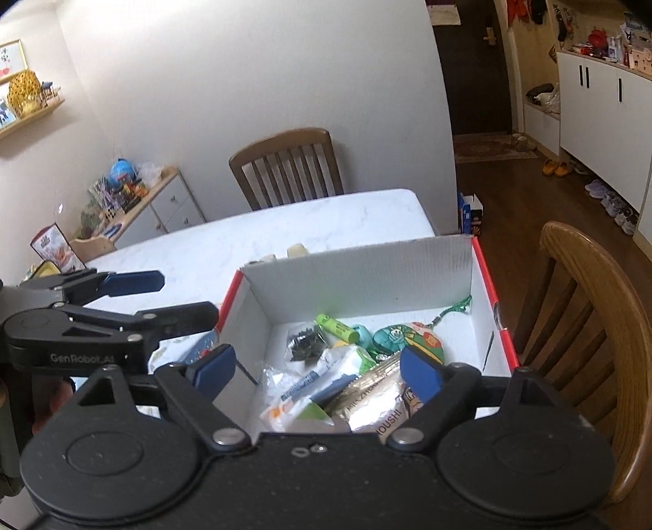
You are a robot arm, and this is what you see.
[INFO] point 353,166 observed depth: 1284 millimetres
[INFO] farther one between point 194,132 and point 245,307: point 194,132
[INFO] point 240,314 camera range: 346 millimetres
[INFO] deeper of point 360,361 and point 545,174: point 545,174
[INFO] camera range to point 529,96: 1856 millimetres
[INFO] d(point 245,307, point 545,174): 2429 millimetres
